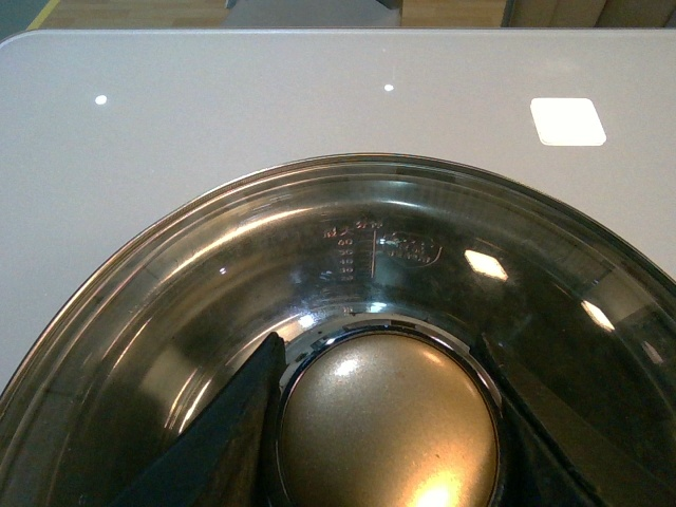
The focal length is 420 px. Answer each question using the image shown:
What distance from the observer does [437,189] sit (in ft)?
0.592

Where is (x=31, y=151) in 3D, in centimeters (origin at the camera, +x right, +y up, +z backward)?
(-29.4, 10.4, -40.1)

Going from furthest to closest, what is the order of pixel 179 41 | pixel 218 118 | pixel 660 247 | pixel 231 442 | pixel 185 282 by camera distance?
pixel 179 41 → pixel 218 118 → pixel 660 247 → pixel 185 282 → pixel 231 442

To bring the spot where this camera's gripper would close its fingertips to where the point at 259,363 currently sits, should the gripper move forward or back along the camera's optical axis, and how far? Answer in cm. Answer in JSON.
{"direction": "back", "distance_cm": 1.9}

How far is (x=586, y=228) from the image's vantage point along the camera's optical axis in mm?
163

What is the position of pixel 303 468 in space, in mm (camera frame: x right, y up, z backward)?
(-6, -37, -75)

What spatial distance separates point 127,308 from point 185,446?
10.9 centimetres

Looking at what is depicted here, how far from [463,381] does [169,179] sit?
35.8 cm

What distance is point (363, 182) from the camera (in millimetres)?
183

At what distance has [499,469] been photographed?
74mm

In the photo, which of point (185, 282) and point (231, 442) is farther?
point (185, 282)

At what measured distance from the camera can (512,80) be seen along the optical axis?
0.437m

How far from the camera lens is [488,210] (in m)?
0.177

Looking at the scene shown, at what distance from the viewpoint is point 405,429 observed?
0.078 metres

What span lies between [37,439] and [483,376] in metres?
0.136

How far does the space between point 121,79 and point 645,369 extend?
0.518 m

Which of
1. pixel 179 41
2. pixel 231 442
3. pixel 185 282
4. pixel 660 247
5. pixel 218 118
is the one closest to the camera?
pixel 231 442

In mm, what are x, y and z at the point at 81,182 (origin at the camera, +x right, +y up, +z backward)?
(-231, 70, -379)

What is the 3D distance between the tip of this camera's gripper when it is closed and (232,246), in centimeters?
9.6

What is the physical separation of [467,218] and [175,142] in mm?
322

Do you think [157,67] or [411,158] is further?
[157,67]

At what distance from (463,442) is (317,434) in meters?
0.027

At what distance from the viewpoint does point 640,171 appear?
368 millimetres

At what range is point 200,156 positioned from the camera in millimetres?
391

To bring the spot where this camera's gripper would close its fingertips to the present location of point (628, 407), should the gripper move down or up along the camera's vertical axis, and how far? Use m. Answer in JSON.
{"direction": "down", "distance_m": 0.030}

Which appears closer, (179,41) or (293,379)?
(293,379)

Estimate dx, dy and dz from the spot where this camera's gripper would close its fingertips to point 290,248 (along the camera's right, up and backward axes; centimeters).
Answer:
(-2.9, 2.6, -8.3)
